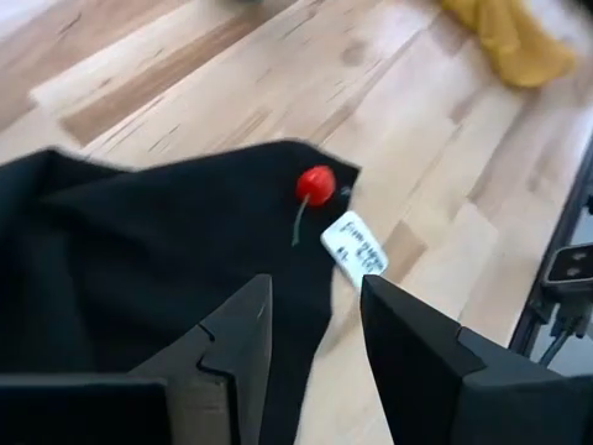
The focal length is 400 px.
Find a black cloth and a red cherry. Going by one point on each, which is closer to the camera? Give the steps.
Black cloth: at (66, 258), depth ≈ 18.7 cm
Red cherry: at (315, 187), depth ≈ 26.3 cm
Compare the depths: 18.7 < 26.3
Closer to the camera: black cloth
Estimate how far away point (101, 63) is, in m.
0.250
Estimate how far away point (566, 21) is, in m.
0.513
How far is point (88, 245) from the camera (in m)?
0.197
